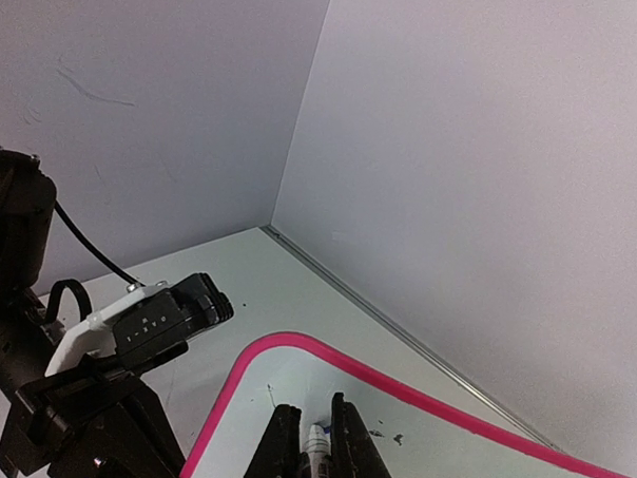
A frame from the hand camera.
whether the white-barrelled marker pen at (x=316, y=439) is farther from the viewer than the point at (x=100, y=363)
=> nope
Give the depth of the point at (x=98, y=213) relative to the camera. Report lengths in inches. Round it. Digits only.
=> 18
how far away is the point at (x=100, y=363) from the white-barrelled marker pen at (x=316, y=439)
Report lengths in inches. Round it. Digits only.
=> 5
